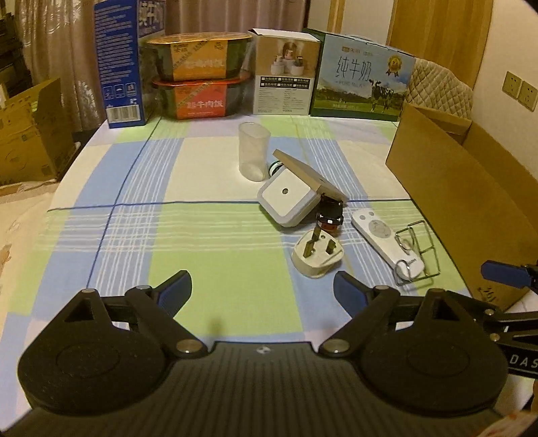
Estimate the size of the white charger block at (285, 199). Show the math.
Real size ~ 5.6 cm
Edges: (270, 215), (303, 181)
Apparent size = sqrt((303 - 270)**2 + (215 - 181)**2) = 47 px
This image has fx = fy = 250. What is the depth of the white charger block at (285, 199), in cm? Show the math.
Depth = focal length * real size / apparent size = 250 * 5.6 / 47 = 29.8 cm
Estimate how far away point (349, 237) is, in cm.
29.9
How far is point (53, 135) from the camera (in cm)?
76.1
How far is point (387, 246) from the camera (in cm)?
27.2
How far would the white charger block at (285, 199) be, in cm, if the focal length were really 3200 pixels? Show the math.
Depth = focal length * real size / apparent size = 3200 * 5.6 / 47 = 381.3 cm
